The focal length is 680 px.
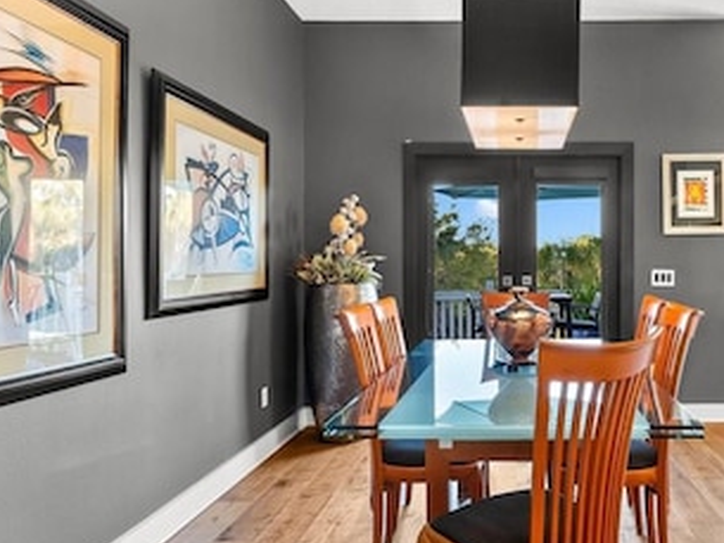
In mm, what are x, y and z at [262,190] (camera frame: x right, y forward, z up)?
(-549, 4377, 491)

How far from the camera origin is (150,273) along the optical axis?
3.12 m

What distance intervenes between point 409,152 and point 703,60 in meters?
2.26

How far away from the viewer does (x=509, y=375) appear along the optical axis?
2.49m

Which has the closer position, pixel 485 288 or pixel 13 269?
pixel 13 269

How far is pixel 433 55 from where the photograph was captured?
5005 millimetres

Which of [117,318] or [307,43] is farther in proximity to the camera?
[307,43]

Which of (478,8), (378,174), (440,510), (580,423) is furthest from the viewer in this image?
(378,174)

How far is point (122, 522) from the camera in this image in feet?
9.53

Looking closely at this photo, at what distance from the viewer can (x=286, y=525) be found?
3262 mm

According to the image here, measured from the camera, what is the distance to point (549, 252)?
194 inches

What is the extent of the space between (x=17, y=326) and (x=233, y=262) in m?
1.68

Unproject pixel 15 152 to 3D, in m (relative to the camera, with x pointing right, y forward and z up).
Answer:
(-0.97, 2.28, 0.35)

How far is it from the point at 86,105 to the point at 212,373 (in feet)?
5.05

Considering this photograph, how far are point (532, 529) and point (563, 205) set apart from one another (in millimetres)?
3678

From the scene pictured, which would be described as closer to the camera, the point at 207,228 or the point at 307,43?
the point at 207,228

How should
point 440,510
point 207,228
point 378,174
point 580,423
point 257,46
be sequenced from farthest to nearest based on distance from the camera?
point 378,174
point 257,46
point 207,228
point 440,510
point 580,423

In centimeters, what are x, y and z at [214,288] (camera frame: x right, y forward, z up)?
(-69, 372, -8)

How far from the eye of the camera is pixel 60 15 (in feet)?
8.24

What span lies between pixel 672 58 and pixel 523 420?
3842mm

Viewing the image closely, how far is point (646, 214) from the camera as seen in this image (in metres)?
4.67

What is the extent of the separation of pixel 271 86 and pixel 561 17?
91.3 inches

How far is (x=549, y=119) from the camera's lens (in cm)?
280
